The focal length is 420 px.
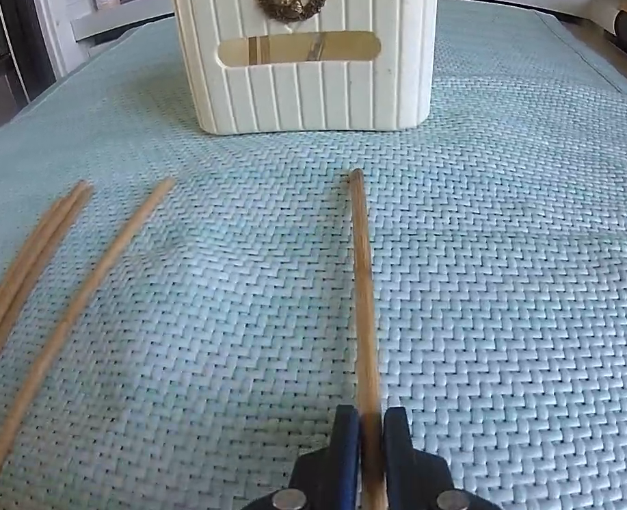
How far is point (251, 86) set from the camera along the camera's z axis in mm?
247

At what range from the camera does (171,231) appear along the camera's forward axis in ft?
0.679

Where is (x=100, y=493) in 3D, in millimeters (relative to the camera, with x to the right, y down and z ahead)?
(-76, 77, 113)

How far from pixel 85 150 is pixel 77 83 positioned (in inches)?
10.62

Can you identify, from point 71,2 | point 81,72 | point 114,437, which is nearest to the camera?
point 114,437

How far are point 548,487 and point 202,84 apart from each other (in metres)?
0.276

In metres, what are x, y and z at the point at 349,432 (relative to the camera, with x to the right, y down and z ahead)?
(0.008, 0.043, 0.097)

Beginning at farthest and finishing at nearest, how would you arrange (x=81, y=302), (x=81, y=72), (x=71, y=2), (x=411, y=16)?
1. (x=71, y=2)
2. (x=81, y=72)
3. (x=411, y=16)
4. (x=81, y=302)

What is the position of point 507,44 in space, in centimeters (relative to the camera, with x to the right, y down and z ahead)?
(21.6, -25.6, 41.4)

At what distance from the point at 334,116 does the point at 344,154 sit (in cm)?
3.8

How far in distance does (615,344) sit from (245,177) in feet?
0.658

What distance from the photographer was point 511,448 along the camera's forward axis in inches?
4.42

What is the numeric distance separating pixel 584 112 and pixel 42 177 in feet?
1.448

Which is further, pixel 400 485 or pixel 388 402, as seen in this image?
pixel 388 402

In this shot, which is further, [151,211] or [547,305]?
[151,211]

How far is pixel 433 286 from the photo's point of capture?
0.541 feet

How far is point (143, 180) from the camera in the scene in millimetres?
255

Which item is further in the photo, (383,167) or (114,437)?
(383,167)

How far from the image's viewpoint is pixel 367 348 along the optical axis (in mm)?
140

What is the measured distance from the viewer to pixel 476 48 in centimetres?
39.7

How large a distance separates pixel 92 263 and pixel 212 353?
100mm

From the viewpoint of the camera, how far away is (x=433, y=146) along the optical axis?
23.6cm

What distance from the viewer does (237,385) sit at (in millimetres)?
142
